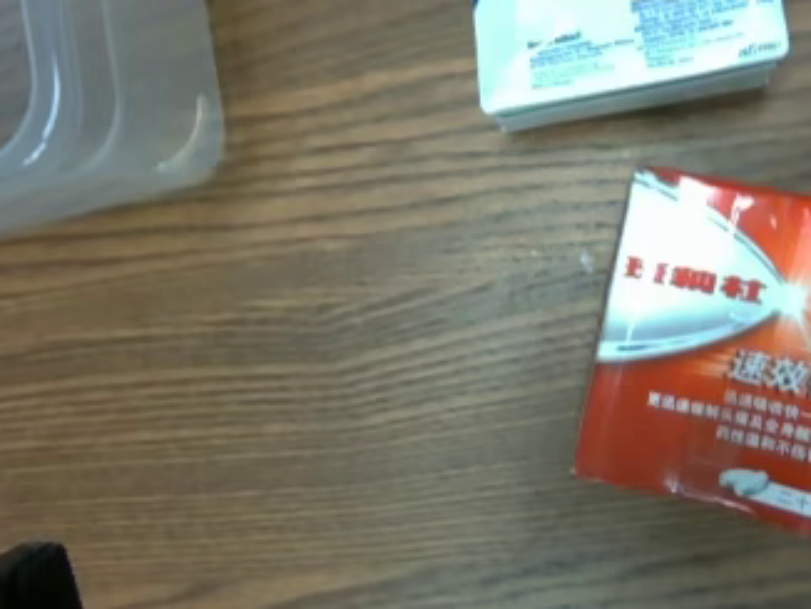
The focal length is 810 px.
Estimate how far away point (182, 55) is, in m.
0.24
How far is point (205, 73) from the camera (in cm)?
26.0
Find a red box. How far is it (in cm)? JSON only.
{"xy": [757, 269], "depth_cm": 20.9}
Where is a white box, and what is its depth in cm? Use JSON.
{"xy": [630, 18], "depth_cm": 20.9}
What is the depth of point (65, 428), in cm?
29.7
